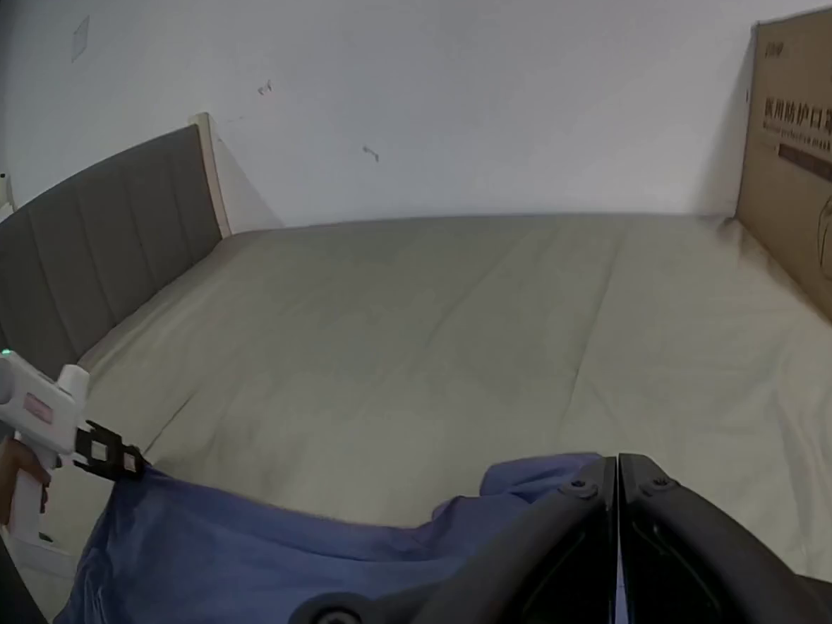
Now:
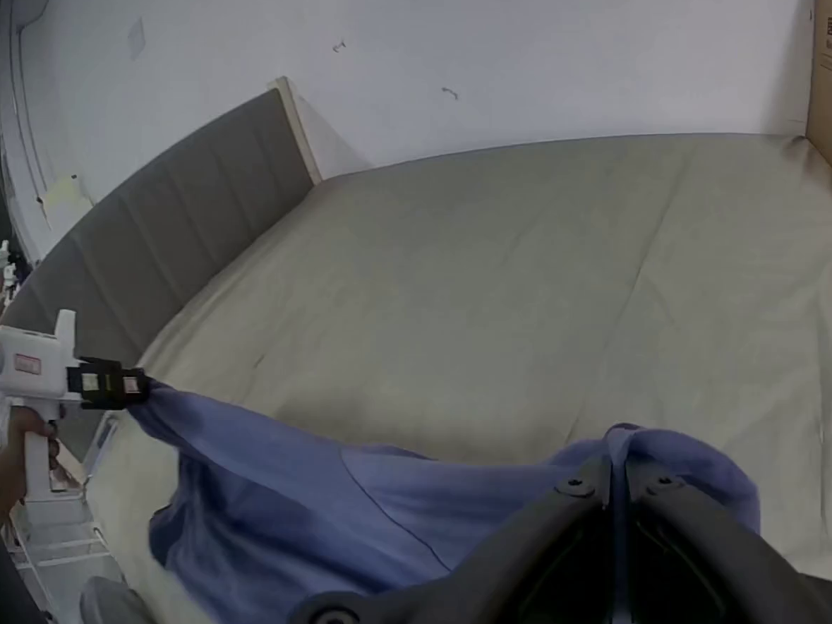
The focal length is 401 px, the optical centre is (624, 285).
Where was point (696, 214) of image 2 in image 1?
[634, 303]
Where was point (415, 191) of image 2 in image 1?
[325, 260]
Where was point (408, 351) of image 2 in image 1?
[312, 459]
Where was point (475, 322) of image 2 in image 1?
[390, 430]
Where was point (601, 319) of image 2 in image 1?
[539, 430]
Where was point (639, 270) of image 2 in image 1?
[577, 369]
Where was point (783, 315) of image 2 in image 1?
[742, 417]
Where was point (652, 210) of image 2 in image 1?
[586, 298]
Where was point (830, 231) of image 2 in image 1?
[776, 318]
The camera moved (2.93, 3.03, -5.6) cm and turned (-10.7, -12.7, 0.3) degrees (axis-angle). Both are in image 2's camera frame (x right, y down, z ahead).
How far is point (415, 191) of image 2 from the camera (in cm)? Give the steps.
In image 1: (325, 260)
Lens distortion: too large to triangulate
Estimated depth ≈ 81.6 cm
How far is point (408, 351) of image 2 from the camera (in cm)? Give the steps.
In image 1: (312, 459)
Lens distortion: too large to triangulate
Estimated depth ≈ 43.0 cm
